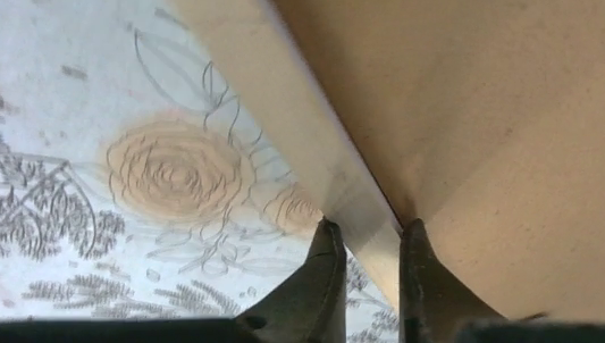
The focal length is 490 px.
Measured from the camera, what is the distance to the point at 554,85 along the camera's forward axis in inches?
4.93

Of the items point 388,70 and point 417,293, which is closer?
point 417,293

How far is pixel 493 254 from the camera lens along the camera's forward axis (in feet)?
0.56

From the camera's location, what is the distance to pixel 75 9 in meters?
0.12

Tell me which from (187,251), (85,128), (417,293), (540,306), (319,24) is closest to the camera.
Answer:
(417,293)

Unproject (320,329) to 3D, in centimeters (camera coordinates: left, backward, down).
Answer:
(-0.3, -7.0, 2.2)

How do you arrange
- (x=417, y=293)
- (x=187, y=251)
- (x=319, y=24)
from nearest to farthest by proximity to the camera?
1. (x=417, y=293)
2. (x=319, y=24)
3. (x=187, y=251)

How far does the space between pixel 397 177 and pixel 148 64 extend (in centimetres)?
7.4

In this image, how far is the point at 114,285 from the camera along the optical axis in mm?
179

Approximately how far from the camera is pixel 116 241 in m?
0.16

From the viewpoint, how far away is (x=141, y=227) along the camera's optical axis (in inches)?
6.33

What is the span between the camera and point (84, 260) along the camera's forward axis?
170 mm

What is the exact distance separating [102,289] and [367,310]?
9.8 centimetres

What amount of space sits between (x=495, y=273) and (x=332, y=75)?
0.347 ft

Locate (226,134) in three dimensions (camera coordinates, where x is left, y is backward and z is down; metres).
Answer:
(0.020, -0.139, -0.010)

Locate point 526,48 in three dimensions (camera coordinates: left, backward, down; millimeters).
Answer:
(-57, -118, -32)

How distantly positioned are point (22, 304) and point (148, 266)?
1.85 inches

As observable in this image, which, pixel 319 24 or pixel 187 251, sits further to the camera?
pixel 187 251

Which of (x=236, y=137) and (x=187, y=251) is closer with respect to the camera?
(x=236, y=137)

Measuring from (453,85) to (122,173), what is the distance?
0.311ft

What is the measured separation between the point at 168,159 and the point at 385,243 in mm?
71

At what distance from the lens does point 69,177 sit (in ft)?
0.48

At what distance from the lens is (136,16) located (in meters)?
0.12
